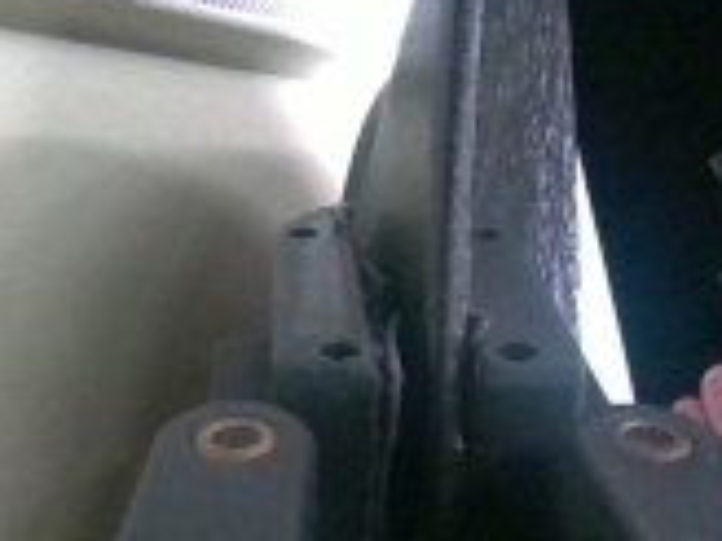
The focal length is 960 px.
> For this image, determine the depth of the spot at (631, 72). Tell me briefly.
Roughly 116.3cm.
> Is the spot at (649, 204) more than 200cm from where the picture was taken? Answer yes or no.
no
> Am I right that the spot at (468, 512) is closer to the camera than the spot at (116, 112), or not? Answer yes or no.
yes
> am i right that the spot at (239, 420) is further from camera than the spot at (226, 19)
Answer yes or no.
no
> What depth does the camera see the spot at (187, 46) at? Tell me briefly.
Depth: 20.8cm.
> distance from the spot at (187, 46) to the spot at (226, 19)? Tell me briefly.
Looks like 1.1cm.
